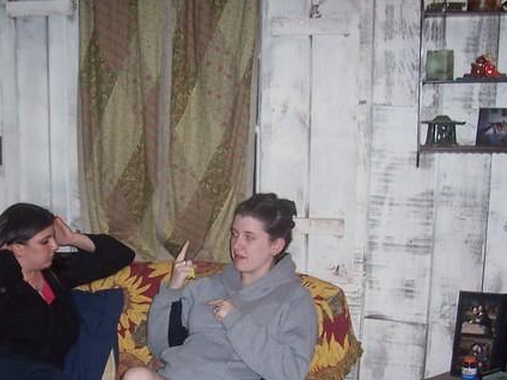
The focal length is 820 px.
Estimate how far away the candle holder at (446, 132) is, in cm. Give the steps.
Endpoints: (421, 122), (465, 122)
True size ≈ 18.0 cm
Size in the image = 465 - 421 = 44 px
Depth = focal length · true size / size in the image = 820 · 18.0 / 44 = 335.5 cm
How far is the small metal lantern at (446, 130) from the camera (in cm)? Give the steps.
Endpoints: (422, 122), (465, 122)
True size ≈ 17.8 cm
Size in the image = 465 - 422 = 43 px
Depth = focal length · true size / size in the image = 820 · 17.8 / 43 = 339.4 cm
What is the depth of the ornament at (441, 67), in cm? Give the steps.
Endpoints: (439, 49), (439, 81)
True size ≈ 13.4 cm
Size in the image = 81 - 49 = 32 px
Depth = focal length · true size / size in the image = 820 · 13.4 / 32 = 343.4 cm
